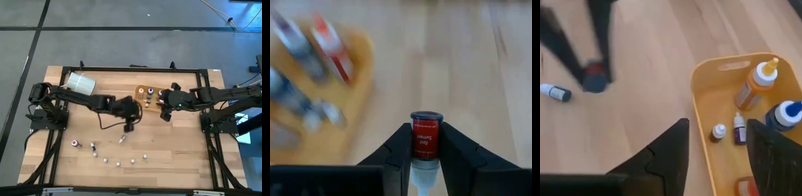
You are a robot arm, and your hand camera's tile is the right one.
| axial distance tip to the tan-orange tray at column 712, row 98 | 9.5 inches. |
